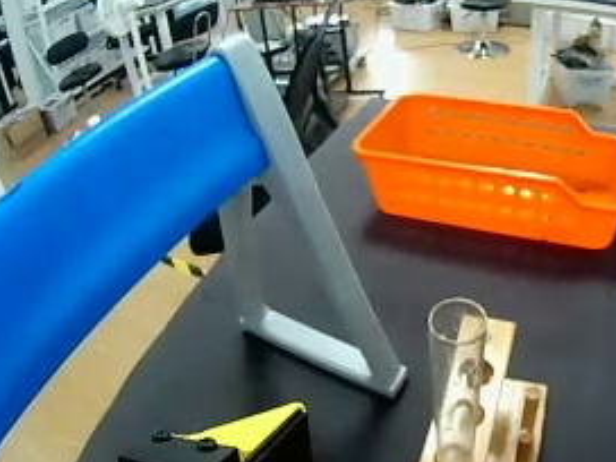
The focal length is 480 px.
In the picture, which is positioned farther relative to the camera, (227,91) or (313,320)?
(313,320)

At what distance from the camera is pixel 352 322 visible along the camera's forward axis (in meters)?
0.32

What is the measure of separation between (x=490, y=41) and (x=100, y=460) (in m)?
3.37

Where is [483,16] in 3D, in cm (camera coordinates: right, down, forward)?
(111.7, -150.0, 293.2)

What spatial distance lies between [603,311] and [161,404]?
412mm

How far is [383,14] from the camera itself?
162.14 inches

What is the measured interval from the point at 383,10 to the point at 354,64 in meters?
1.55

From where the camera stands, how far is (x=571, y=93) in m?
2.12

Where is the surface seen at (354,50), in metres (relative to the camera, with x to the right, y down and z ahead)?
(0.253, -1.191, 3.055)

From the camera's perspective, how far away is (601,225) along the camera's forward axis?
399mm

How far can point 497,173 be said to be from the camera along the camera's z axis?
41.6 centimetres

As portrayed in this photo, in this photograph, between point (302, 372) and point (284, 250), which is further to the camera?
point (284, 250)

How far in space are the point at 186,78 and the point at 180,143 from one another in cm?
3.3

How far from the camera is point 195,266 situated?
5.891 ft

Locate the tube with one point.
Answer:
(458, 370)

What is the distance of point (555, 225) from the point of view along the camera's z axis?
0.42 metres

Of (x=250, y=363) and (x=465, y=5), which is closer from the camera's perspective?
(x=250, y=363)

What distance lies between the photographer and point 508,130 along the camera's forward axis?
53.1cm
